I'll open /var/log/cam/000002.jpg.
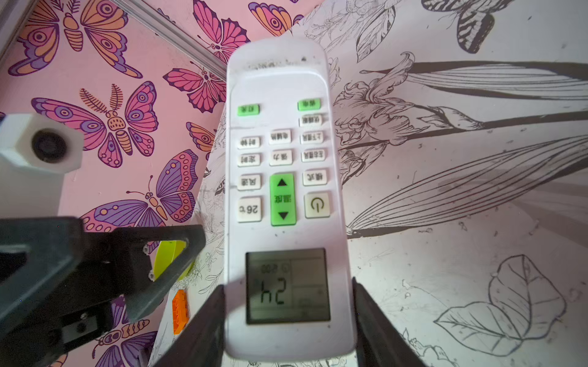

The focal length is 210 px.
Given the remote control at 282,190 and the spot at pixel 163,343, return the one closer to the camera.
The remote control at 282,190.
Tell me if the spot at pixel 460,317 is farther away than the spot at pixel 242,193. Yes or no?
Yes.
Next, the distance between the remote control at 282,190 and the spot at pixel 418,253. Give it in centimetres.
13.2 cm.
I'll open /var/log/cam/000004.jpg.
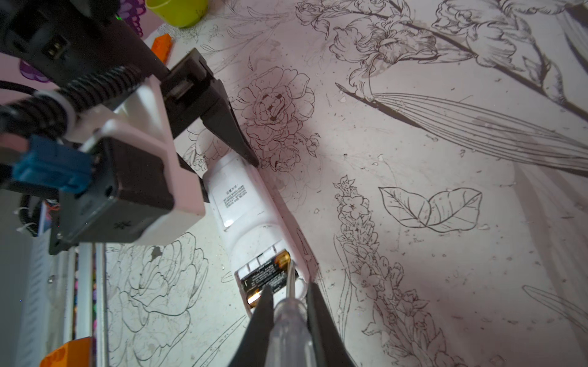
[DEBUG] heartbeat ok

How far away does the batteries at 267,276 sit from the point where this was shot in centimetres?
16.2 cm.
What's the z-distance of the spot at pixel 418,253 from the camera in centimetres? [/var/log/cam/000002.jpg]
16.0 cm.
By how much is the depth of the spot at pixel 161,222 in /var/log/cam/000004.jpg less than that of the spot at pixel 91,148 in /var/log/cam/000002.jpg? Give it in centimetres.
35.0 cm.
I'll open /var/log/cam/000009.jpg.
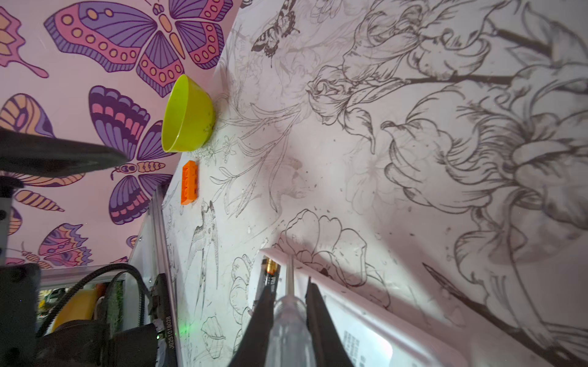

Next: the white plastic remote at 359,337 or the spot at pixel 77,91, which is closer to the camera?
The white plastic remote at 359,337.
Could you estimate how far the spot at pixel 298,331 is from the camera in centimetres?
6.7 cm.
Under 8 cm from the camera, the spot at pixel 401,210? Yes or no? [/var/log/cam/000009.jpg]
No.
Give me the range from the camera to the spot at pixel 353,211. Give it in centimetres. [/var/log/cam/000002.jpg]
20.8 cm.
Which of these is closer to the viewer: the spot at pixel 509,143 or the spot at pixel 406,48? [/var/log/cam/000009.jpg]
The spot at pixel 509,143.
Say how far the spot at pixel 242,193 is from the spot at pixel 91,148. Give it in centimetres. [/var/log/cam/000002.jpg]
53.7 cm.
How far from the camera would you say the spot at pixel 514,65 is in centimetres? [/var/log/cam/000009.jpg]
9.7 cm.
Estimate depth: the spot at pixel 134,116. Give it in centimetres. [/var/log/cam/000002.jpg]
49.6 cm.
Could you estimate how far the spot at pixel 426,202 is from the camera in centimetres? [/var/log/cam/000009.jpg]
11.4 cm.
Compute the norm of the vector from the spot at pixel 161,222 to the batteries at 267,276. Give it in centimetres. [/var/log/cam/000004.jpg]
9.6 cm.
